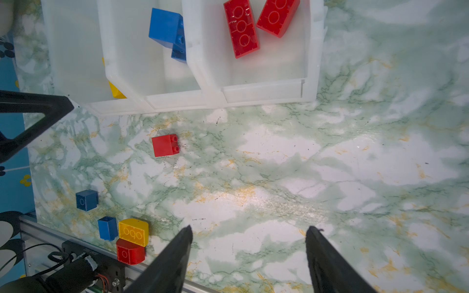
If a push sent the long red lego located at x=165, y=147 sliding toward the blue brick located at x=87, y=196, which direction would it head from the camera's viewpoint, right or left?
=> left
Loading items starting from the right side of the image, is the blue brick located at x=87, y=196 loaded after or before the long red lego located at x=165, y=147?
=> after
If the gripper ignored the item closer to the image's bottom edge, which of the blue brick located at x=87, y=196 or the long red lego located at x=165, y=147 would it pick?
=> the long red lego
